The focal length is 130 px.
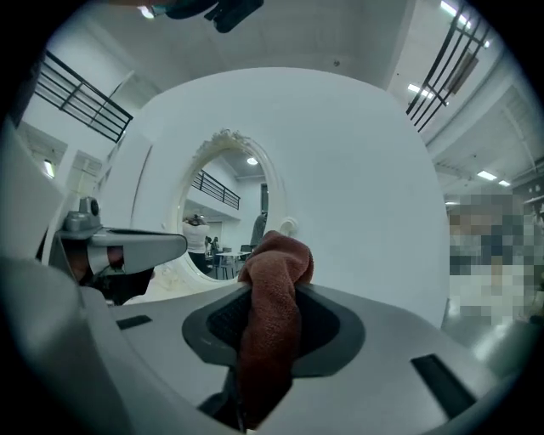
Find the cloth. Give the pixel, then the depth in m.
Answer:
[272, 263], 0.095 m

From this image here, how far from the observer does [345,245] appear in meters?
0.388

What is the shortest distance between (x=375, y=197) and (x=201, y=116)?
1050 mm

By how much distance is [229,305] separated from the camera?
68 mm

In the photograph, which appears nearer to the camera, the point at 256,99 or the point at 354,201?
the point at 354,201

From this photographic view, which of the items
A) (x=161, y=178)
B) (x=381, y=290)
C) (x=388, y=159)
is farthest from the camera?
(x=161, y=178)

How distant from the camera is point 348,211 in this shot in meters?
0.402

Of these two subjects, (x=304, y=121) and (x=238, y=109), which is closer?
(x=304, y=121)

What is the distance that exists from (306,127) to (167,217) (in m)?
0.756

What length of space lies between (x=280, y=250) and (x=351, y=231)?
14.79 inches

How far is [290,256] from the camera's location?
4.09 inches

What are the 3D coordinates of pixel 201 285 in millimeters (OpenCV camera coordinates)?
(-269, 247, 411)

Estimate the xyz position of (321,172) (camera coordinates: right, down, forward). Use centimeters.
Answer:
(17.3, -16.7, 43.9)

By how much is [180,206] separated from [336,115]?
857mm

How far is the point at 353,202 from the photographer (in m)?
0.404

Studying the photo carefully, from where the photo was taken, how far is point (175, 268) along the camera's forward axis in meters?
0.451

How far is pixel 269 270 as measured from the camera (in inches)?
3.65

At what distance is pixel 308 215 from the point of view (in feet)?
1.394
